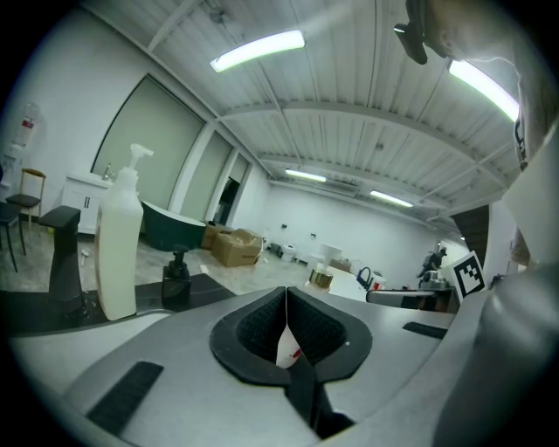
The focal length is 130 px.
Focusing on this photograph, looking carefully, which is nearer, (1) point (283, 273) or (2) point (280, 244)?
(1) point (283, 273)

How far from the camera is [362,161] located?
8.303 feet

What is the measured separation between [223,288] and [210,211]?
3.241m

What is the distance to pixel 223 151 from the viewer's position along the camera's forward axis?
9.853ft

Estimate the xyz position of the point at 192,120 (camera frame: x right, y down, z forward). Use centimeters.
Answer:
(-186.4, -211.2, 199.1)

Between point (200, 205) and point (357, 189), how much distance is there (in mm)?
4312

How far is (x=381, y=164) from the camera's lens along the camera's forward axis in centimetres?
234.8

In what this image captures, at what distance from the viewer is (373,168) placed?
262.5cm

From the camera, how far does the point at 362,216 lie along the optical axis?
4.091 metres

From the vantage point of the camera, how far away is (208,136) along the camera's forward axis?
2.368 m

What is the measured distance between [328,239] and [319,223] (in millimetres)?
659

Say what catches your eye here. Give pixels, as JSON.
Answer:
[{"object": "white pump bottle", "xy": [118, 252]}]

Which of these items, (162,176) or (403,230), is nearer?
(162,176)

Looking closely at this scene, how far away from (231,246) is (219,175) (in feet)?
6.820

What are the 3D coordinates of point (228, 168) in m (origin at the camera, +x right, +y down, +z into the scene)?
(-1.442, -1.434, 3.181)

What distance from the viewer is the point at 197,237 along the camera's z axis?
2.292 meters

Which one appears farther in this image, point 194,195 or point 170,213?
point 194,195

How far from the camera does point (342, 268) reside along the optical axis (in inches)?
137.28
